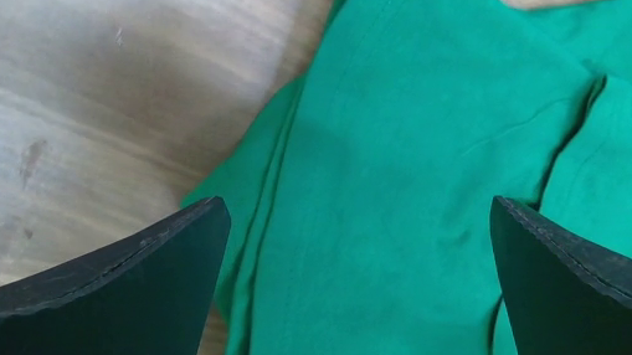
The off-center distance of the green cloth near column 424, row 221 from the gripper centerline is 2.8cm right.
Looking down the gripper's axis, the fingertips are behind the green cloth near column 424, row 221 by 3.6cm.
